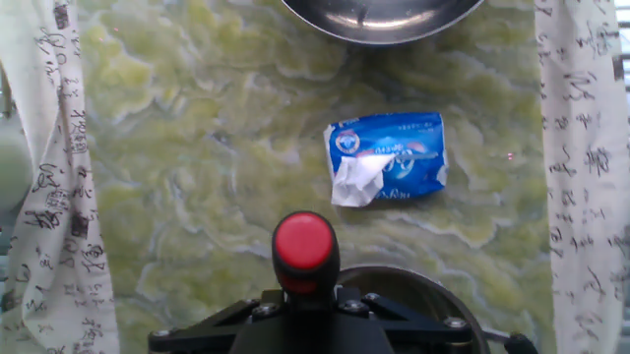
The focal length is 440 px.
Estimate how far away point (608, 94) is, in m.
0.554
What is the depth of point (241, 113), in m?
0.603
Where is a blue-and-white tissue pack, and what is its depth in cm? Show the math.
Pixel: (388, 162)
Opposite edges: (329, 165), (445, 150)
Apparent span = √((445 − 329)² + (165 − 150)²) = 117 px
Physical span ≈ 14.3 cm
Depth = focal length × physical span / apparent span = 440 × 14.3 / 117 = 53.8 cm
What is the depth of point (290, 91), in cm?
59.4
